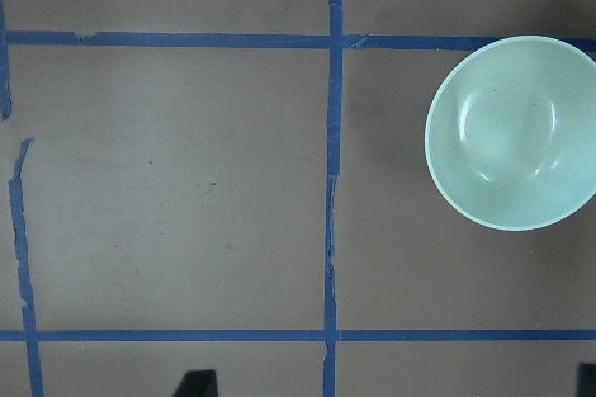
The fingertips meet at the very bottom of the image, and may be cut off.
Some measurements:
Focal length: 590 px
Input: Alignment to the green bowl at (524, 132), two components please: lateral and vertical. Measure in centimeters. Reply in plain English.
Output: Move 12.0 centimeters right and 5.2 centimeters up to align with the green bowl.
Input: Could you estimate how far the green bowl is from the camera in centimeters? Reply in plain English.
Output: Somewhere near 45.2 centimeters.
